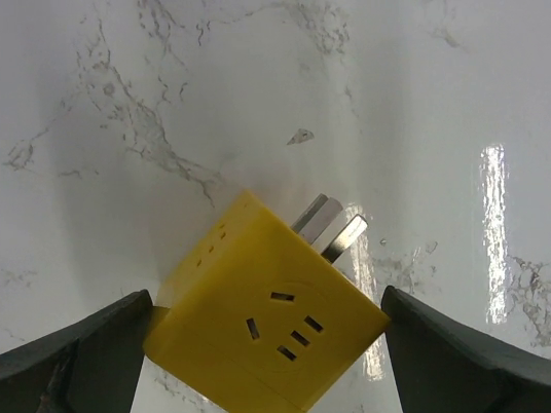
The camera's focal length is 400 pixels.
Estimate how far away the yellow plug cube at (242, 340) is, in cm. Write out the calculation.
Physical size ≈ 5.8 cm
Edge pixels: (198, 391), (320, 253)
Size in pixels = sqrt((320 - 198)^2 + (391 - 253)^2) = 184 px
Distance = focal length * physical size / size in pixels = 400 * 5.8 / 184 = 12.6 cm
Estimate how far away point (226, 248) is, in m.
0.120
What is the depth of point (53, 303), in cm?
17.1
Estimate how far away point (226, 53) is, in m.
0.157
